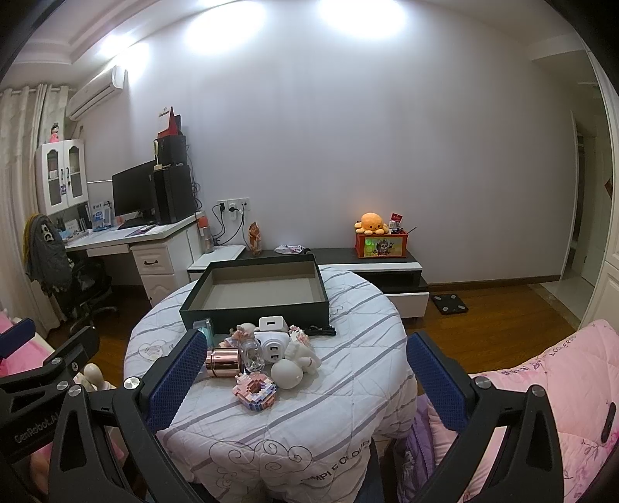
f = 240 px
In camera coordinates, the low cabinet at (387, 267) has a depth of 136.9 centimetres.
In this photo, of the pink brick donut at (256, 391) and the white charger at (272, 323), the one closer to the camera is the pink brick donut.
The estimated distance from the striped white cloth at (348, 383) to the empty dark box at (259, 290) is 33.3 centimetres.
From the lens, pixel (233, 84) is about 128.1 centimetres away.
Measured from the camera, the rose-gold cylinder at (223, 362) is 31.6 centimetres away.
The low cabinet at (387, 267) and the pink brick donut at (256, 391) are 122.5 centimetres apart.
